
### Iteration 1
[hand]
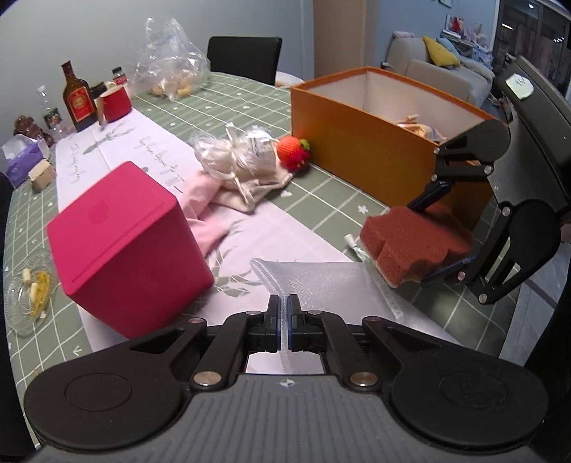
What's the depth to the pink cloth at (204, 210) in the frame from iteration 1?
about 13 inches
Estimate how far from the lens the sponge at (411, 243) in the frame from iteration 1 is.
about 8 inches

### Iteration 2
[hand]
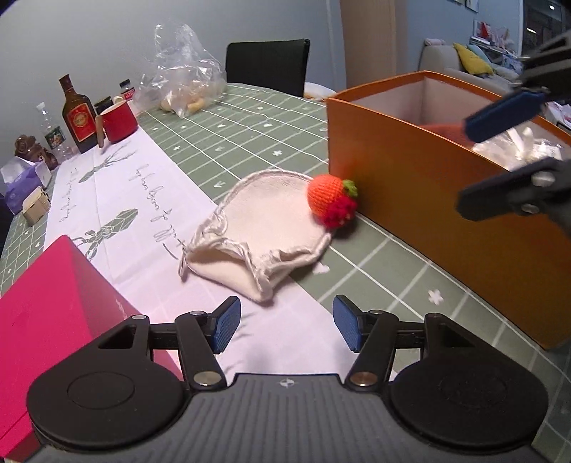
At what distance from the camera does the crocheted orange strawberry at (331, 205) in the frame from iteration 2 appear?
about 9 inches
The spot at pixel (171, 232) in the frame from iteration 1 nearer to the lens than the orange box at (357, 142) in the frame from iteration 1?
yes
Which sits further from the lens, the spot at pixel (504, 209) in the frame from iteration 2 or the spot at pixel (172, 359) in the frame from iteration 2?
the spot at pixel (172, 359) in the frame from iteration 2
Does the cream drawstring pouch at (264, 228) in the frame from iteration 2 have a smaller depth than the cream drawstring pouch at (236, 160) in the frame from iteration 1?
yes
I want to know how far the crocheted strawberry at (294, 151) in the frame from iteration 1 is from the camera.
about 14 inches
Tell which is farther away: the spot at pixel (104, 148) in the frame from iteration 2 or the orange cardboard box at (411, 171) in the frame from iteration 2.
the spot at pixel (104, 148) in the frame from iteration 2
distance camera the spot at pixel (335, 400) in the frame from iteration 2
about 2 inches
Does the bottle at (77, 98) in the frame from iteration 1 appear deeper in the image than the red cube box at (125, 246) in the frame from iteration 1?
yes
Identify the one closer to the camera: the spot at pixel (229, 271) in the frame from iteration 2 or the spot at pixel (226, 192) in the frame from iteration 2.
the spot at pixel (229, 271) in the frame from iteration 2
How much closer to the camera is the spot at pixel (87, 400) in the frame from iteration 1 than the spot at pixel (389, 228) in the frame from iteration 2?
8 inches
